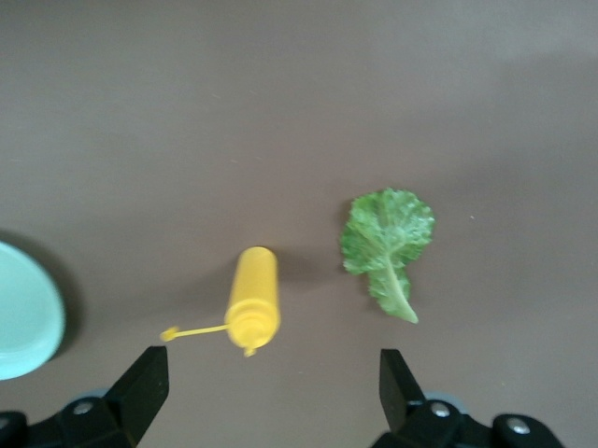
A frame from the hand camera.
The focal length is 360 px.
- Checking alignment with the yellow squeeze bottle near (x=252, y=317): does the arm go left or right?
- left
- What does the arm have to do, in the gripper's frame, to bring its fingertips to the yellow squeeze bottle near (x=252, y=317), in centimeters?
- 3.0 cm to the left, 3.8 cm down and 14.8 cm forward
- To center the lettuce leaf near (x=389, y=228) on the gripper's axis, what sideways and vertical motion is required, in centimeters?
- 11.9 cm to the right and 2.5 cm up
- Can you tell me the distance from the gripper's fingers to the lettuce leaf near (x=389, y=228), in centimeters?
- ~30.1 cm
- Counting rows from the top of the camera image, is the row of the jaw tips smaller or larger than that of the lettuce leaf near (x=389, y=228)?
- larger
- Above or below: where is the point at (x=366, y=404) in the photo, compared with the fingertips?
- below
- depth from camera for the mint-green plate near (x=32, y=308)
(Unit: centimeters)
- ~45.3 cm
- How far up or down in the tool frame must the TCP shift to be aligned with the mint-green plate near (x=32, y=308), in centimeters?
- 7.8 cm down
